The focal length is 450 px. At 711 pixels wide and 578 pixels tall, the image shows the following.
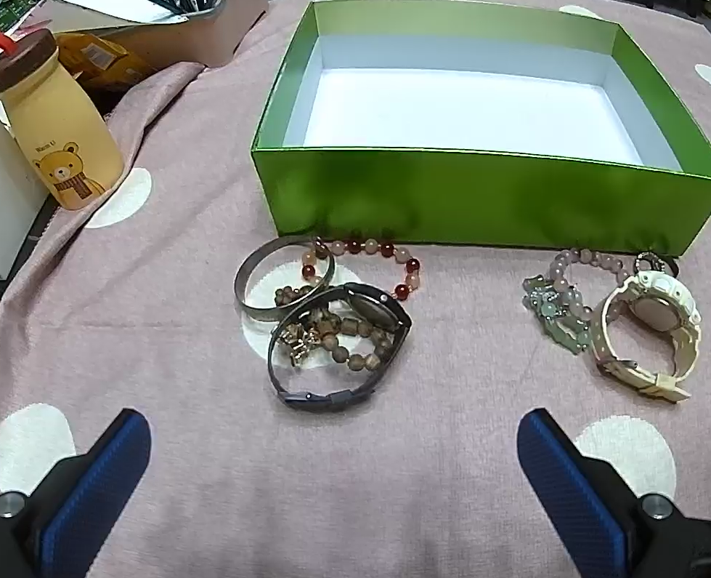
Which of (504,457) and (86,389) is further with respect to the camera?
(86,389)

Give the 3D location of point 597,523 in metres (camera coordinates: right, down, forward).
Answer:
(0.047, 0.044, 0.068)

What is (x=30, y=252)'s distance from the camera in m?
0.295

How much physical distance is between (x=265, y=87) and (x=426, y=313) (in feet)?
0.877

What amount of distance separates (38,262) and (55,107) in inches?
4.47

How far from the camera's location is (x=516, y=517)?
18.1 cm

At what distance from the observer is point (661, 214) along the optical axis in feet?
0.714

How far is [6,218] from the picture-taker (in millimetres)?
277

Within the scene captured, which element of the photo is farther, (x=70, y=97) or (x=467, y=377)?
(x=70, y=97)

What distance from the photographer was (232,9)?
0.394 m

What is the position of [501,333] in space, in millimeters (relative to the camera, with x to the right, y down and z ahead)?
(80, 24, 233)

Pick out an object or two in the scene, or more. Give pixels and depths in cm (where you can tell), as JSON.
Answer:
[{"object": "empty green box", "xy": [492, 201], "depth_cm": 22.9}, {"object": "yellow bear bottle", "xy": [60, 127], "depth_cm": 25.7}, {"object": "red bead bracelet", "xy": [399, 256]}, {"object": "cream watch", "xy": [648, 326], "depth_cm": 22.7}, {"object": "black watch", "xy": [367, 316], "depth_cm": 23.4}, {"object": "silver bangle", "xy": [259, 277]}]

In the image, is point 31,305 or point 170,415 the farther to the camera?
point 31,305

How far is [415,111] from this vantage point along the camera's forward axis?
0.337m

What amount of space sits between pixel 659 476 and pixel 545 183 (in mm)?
168

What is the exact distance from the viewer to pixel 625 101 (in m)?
0.311

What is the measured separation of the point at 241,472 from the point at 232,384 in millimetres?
48

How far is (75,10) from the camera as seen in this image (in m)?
0.264
